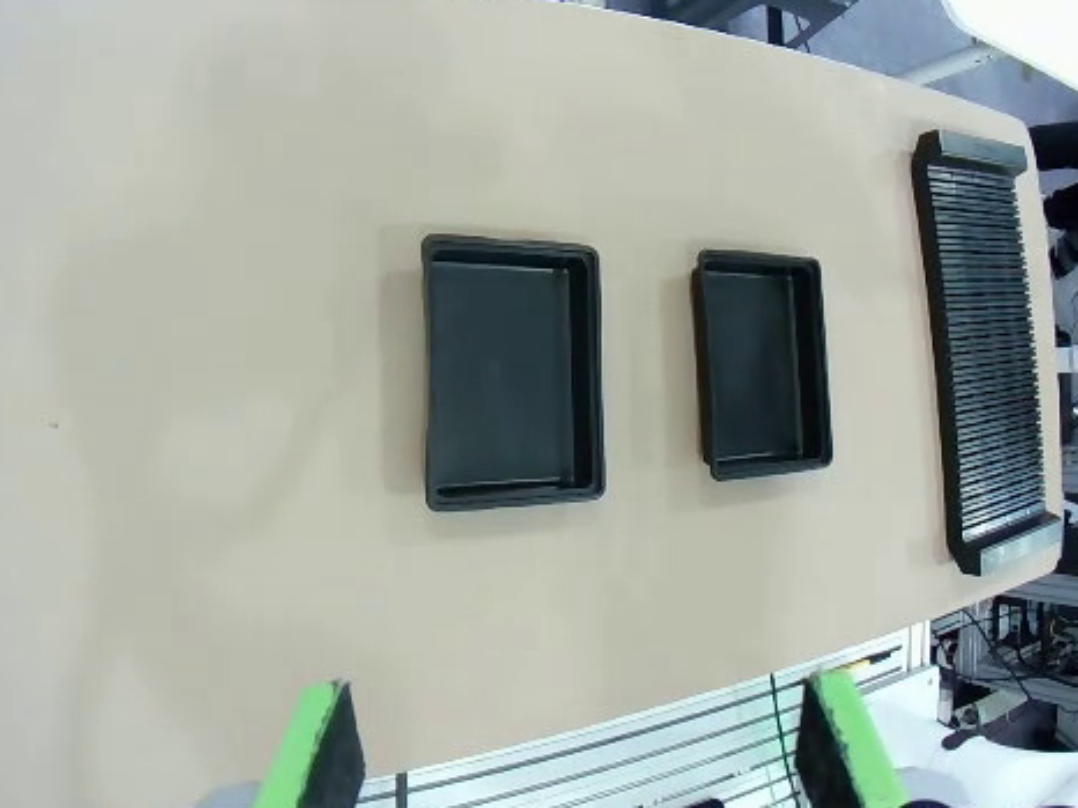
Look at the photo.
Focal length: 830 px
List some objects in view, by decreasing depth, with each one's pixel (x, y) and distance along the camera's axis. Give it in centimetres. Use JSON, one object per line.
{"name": "black keyboard", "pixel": [972, 244], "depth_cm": 84.5}
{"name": "black plastic tray", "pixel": [759, 318], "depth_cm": 72.6}
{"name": "black plastic tray", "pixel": [512, 329], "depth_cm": 61.7}

